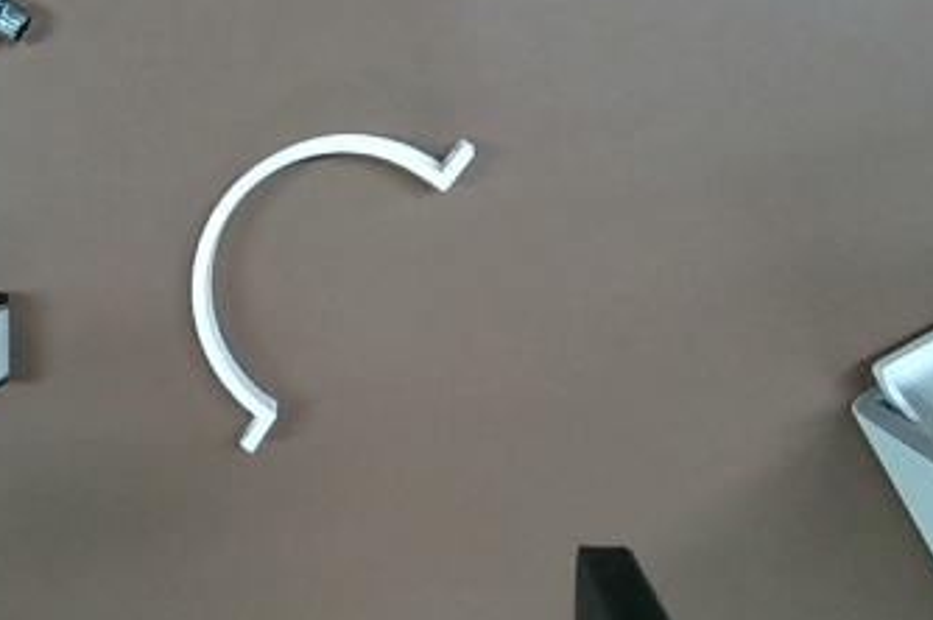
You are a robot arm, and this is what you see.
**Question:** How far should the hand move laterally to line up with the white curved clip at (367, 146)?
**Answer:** 2.9 cm to the right

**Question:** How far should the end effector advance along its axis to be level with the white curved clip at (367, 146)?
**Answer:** 40.4 cm

